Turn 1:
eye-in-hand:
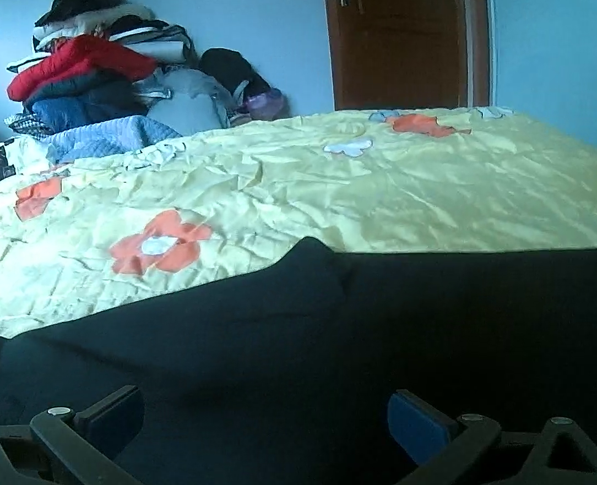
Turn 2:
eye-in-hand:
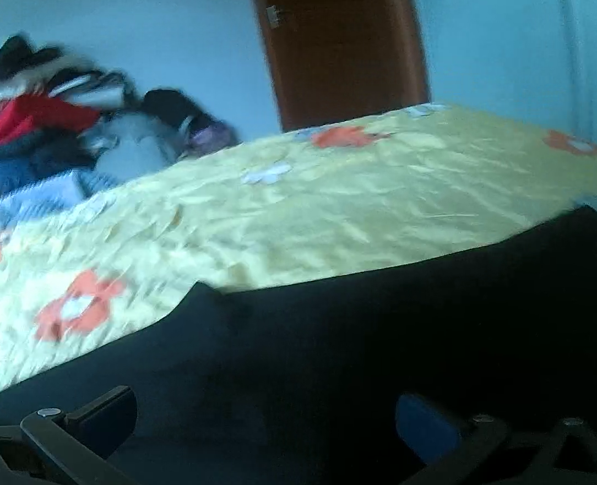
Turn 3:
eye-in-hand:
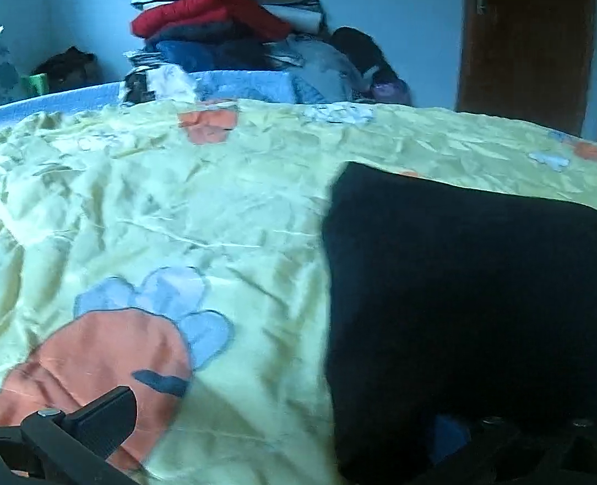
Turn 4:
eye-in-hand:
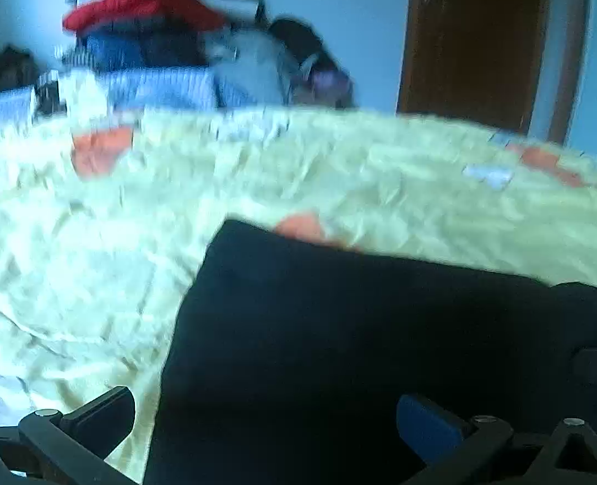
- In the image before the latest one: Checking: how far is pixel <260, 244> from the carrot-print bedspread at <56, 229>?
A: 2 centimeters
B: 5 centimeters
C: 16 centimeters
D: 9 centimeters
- C
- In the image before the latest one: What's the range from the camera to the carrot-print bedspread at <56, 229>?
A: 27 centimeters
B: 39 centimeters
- A
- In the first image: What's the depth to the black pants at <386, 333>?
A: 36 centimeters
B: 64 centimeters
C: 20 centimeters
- C
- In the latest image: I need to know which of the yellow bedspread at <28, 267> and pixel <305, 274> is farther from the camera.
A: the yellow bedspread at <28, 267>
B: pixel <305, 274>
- A
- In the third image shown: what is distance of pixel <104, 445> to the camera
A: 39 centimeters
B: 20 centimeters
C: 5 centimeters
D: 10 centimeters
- D
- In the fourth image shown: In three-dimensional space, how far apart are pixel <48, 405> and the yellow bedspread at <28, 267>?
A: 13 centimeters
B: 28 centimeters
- A
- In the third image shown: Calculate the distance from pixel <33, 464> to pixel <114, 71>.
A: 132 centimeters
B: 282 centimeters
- B
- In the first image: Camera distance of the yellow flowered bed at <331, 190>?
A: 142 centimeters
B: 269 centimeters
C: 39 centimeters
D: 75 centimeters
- C
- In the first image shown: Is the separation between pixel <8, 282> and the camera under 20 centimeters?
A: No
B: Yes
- A
